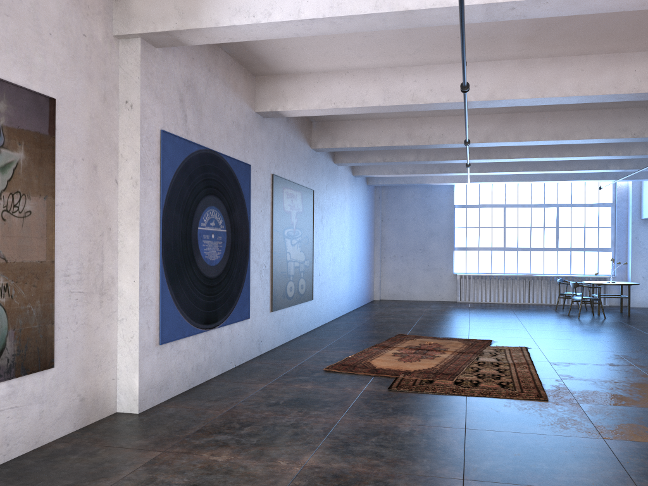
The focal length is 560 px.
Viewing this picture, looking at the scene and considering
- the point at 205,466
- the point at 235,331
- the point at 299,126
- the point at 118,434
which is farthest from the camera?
the point at 299,126

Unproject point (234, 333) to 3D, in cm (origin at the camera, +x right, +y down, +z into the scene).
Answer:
(-147, 101, 726)

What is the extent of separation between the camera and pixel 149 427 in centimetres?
478

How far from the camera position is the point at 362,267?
15.7 meters

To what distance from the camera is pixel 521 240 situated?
670 inches

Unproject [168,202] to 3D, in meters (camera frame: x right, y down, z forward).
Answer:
(-1.81, -0.53, 5.63)

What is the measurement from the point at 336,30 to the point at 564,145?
309 inches

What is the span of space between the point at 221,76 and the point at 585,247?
13.2 m

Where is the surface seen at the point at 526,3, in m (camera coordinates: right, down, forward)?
(1.40, -1.97, 4.39)

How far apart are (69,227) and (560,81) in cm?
582

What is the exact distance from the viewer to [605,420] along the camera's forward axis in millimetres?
5074

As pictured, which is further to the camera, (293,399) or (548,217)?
(548,217)

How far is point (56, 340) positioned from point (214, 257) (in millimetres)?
2413

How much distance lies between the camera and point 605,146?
11.2 metres

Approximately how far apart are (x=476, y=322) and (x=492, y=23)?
24.3 ft

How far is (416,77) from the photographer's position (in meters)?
7.39

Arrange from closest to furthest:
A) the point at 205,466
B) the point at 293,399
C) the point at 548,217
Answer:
the point at 205,466
the point at 293,399
the point at 548,217

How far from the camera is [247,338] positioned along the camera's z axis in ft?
25.3

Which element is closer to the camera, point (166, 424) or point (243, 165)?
point (166, 424)

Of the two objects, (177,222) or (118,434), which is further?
(177,222)

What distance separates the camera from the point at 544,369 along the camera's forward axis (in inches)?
286

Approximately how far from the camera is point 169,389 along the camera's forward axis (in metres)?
5.70

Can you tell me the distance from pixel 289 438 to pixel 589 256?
47.1 feet
